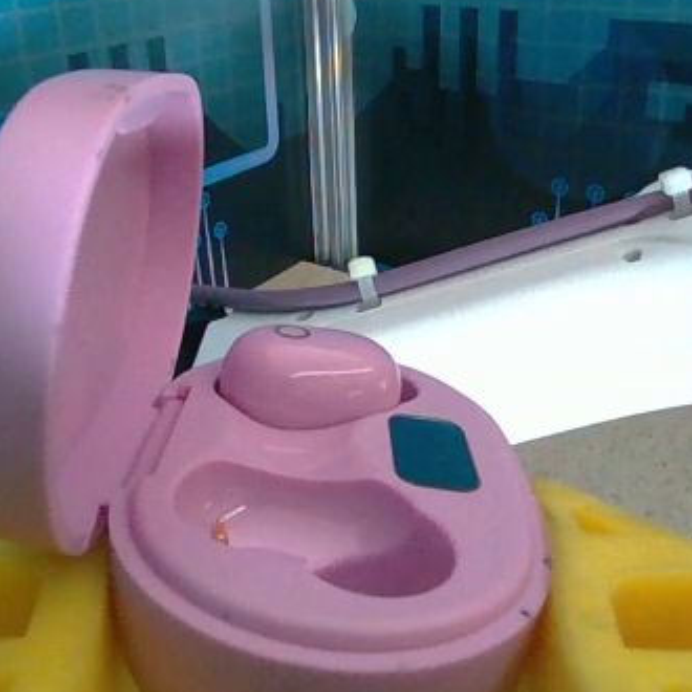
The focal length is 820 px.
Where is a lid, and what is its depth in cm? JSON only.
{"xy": [66, 300], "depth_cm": 5.1}
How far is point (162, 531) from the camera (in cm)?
6.4
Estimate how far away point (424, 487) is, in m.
0.07
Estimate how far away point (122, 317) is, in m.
0.08
